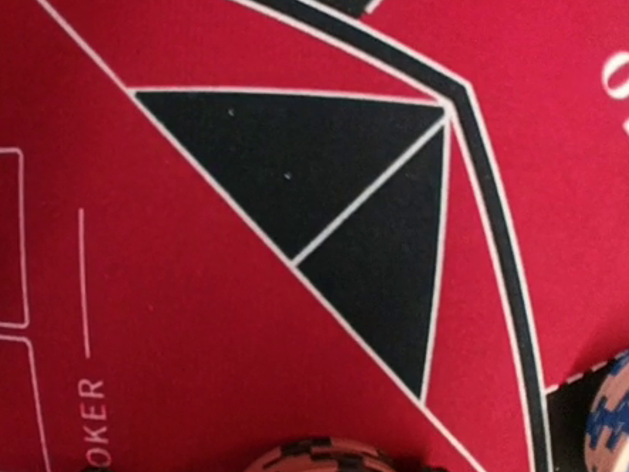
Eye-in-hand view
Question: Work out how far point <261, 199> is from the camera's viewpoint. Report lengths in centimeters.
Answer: Looks like 8.5 cm.

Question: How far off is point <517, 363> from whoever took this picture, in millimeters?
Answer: That's 96 mm.

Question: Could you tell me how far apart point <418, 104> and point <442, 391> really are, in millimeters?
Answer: My estimate is 57 mm.

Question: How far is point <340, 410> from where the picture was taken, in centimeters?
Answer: Around 9.2 cm.

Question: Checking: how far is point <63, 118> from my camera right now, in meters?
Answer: Maybe 0.078 m.

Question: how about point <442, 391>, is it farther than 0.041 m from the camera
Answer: Yep.

